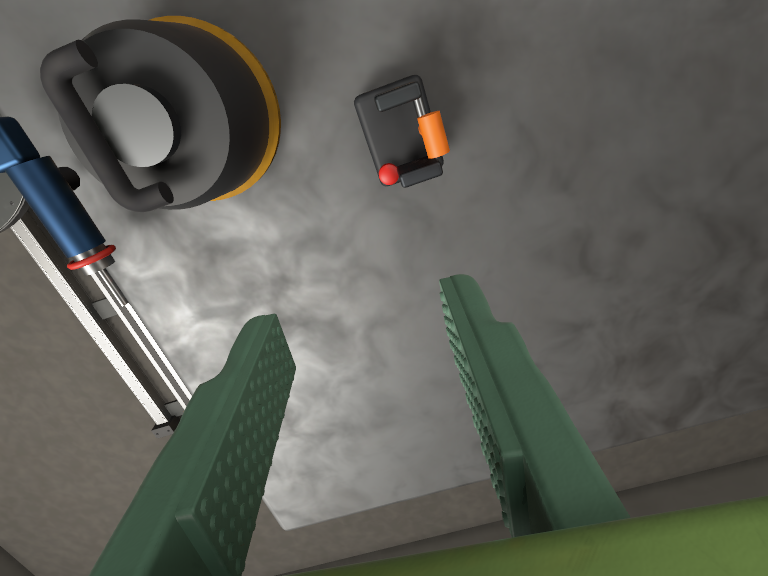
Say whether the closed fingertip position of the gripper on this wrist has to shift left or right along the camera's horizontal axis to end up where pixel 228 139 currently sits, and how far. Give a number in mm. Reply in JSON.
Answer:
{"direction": "left", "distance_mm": 105}

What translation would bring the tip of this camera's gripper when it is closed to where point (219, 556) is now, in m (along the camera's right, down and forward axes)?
(-0.023, 0.040, -0.069)

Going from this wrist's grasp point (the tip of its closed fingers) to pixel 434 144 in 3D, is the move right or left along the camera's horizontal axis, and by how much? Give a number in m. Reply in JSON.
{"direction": "right", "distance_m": 0.042}

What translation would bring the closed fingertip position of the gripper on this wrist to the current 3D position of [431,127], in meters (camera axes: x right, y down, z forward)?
(0.039, -0.118, 0.146)

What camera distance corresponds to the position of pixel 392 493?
60.8cm

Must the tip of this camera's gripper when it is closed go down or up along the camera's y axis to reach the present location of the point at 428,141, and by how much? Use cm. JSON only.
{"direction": "up", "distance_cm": 11.0}

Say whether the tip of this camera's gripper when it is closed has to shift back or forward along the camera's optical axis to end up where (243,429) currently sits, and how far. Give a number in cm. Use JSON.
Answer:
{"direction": "back", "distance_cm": 5.2}

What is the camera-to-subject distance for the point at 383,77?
1.244ft

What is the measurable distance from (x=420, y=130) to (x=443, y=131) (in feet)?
0.13

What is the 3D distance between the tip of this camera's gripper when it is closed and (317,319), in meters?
0.34

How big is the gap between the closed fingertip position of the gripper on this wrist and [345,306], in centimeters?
33.3

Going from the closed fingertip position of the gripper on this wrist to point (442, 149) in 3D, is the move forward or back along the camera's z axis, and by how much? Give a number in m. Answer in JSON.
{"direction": "forward", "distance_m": 0.153}

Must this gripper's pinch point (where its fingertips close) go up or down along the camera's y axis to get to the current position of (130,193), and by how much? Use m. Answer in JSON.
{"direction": "up", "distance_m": 0.073}

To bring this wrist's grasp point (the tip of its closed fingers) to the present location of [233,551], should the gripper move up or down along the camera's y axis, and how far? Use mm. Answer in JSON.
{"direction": "down", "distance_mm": 41}

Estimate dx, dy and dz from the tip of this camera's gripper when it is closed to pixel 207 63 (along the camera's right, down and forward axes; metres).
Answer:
(-0.114, -0.161, 0.145)

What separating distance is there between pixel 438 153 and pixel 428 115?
0.03 meters

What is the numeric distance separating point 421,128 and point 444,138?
17 millimetres

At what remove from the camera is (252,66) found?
0.36 metres

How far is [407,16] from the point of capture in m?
0.36

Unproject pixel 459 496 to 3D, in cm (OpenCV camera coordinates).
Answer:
(30.1, 83.3, 170.6)
